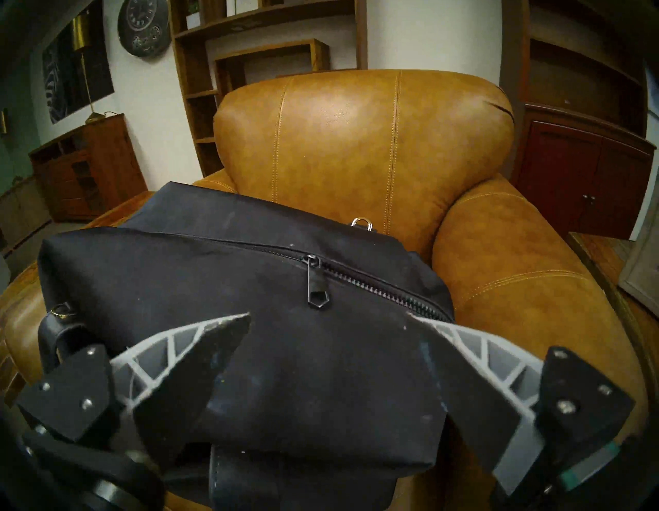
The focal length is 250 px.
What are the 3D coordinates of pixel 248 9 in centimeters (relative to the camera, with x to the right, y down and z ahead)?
(-46.4, -143.5, 123.3)

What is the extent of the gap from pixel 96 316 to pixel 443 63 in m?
1.71

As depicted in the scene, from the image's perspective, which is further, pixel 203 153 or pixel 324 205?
pixel 203 153

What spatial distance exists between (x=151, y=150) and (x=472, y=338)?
2717mm

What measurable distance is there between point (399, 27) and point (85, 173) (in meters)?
2.73

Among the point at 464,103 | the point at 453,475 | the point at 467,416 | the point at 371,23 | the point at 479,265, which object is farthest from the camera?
the point at 371,23

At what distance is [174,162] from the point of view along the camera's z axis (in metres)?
2.06

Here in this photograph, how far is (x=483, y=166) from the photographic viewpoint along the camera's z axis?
1.814 ft

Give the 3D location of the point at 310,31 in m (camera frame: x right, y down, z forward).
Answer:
(-0.090, -1.265, 1.286)

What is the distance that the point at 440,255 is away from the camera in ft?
1.63

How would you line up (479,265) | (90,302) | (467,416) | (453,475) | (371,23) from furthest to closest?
1. (371,23)
2. (479,265)
3. (453,475)
4. (90,302)
5. (467,416)

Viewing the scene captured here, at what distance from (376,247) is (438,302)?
2.75 inches

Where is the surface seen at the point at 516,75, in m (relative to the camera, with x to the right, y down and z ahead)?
(0.885, -0.809, 0.943)

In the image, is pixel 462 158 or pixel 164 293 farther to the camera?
pixel 462 158

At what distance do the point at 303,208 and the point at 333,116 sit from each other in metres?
0.23

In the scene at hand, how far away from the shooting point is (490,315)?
0.30 m

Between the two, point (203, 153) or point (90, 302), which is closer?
point (90, 302)

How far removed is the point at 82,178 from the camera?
1922mm

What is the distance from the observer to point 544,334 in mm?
239

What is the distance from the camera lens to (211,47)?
144.8cm

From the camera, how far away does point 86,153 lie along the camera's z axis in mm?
1730

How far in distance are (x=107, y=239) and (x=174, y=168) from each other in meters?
2.36

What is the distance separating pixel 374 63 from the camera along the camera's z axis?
4.281 feet
